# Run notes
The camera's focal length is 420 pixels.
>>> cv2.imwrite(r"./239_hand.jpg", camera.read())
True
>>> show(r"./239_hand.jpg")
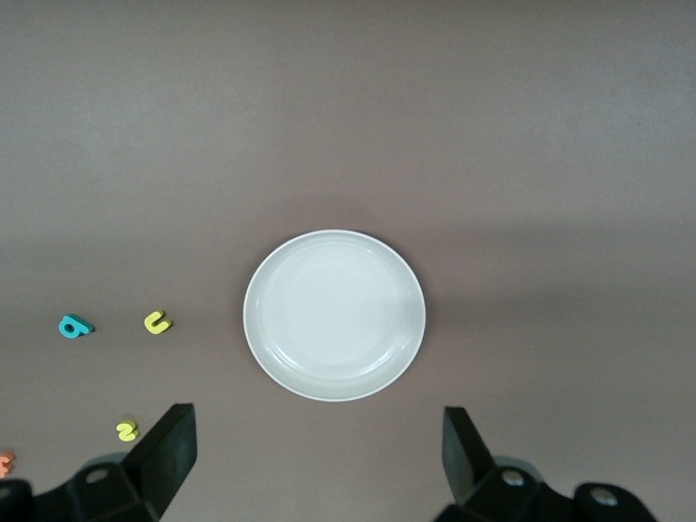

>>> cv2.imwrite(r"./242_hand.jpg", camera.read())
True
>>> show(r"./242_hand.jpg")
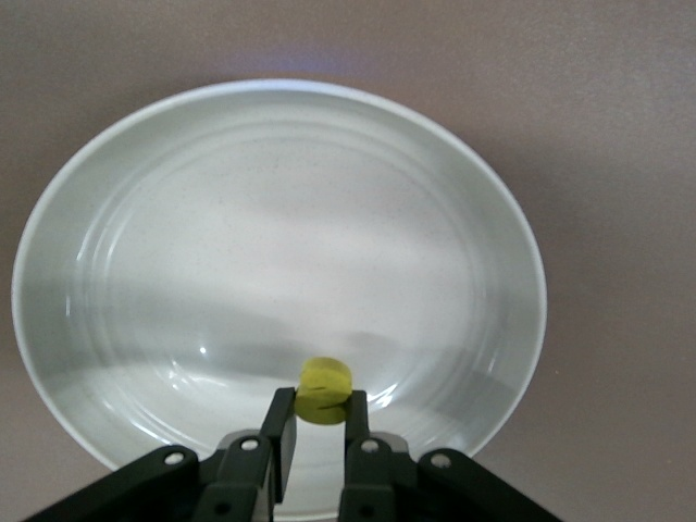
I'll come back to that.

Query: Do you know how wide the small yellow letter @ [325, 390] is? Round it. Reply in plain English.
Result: That'd be about 0.02 m.
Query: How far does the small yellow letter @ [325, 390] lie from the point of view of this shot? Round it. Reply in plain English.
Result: The small yellow letter @ [325, 390] sits about 0.15 m away.
